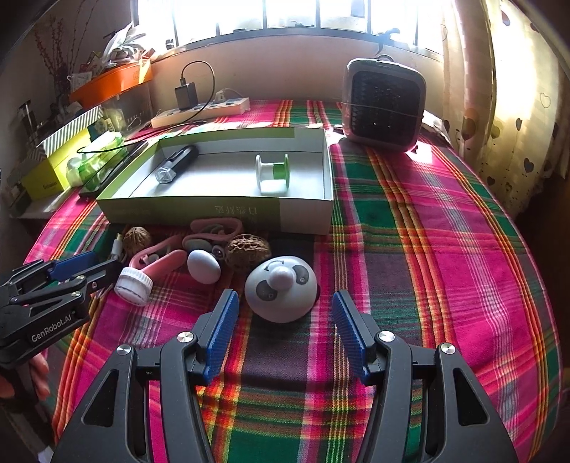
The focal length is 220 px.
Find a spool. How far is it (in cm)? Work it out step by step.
Position in the image: (274, 174)
Endpoints: (256, 174), (289, 173)
Span in pixels = sqrt((289 - 256)^2 + (174 - 173)^2) = 33 px
Real span: about 3.3 cm
Depth = focal length * real span / span in pixels = 220 * 3.3 / 33 = 22.0 cm
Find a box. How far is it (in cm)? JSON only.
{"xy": [218, 185], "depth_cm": 22.5}
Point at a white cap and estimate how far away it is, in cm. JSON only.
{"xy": [133, 286], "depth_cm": 12.1}
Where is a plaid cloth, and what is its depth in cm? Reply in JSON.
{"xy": [426, 253], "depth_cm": 15.6}
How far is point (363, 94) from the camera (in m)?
0.23
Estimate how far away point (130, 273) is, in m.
0.12
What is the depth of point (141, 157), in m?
0.23
